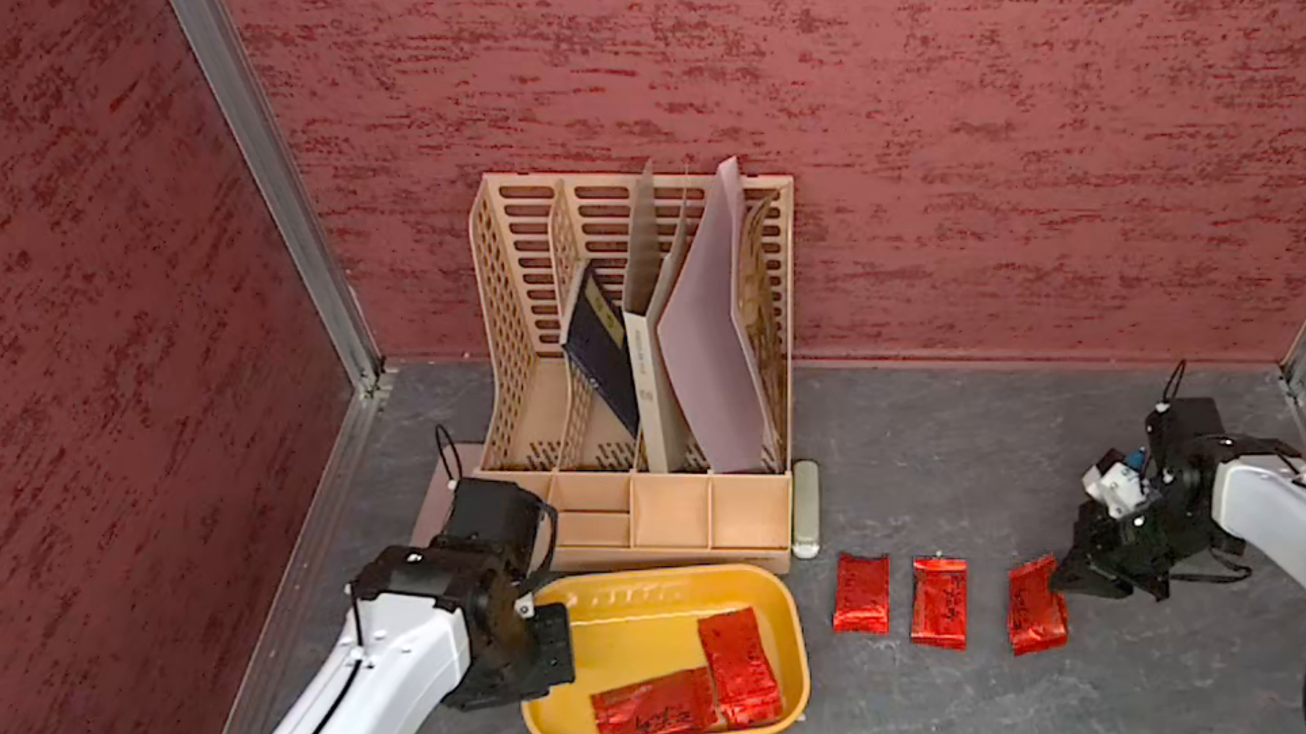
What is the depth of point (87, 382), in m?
0.779
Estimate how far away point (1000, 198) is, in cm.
108.1
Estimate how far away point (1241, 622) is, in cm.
101.3
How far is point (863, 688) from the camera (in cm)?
95.9
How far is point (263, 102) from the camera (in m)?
0.984
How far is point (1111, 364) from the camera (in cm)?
127.5
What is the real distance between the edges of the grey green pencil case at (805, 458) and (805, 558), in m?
0.111
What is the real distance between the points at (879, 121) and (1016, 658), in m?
0.560
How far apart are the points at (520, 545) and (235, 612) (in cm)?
49.0
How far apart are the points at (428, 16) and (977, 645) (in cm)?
80.5
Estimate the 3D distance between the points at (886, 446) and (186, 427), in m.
0.721
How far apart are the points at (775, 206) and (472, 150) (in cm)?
32.6
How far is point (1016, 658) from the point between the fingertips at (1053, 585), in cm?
8.2
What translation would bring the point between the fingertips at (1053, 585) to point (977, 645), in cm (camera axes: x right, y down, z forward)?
-7.5, 6.0, 0.4
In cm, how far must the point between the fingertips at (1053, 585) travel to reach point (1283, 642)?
24.9
